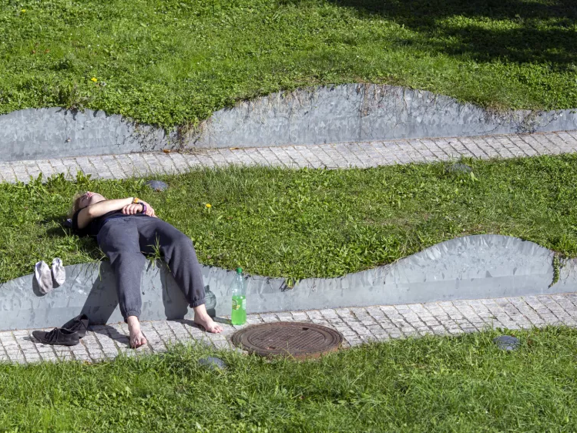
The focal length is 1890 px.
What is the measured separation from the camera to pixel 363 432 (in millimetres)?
11243

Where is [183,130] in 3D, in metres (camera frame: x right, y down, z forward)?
(-1.21, -0.99, 21.78)

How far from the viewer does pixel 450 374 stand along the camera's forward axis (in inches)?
501

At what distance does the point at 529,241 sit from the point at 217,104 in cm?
650

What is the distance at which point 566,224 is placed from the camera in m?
17.5

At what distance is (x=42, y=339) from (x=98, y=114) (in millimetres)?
7687

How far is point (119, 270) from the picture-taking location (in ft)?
47.3

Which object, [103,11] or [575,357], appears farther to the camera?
[103,11]

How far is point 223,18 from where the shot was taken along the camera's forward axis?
89.7 ft

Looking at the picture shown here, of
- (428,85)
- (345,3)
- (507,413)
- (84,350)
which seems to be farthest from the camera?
(345,3)

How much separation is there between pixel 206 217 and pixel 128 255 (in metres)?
2.54

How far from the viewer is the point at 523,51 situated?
88.7 ft

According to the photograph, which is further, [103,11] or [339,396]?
[103,11]

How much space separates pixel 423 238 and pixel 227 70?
26.2ft

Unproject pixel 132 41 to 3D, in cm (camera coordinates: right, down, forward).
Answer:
(-208, -234, 2523)

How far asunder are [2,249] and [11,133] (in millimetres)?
5989

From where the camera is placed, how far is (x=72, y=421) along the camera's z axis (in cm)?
1139

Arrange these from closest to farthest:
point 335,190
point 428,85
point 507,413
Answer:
1. point 507,413
2. point 335,190
3. point 428,85

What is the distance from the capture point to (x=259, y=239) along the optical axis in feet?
53.0

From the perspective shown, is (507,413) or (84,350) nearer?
(507,413)

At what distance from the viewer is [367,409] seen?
1173 centimetres

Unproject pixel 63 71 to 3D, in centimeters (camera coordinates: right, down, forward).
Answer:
(-273, -177, 2300)

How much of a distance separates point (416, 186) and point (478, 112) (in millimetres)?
4858
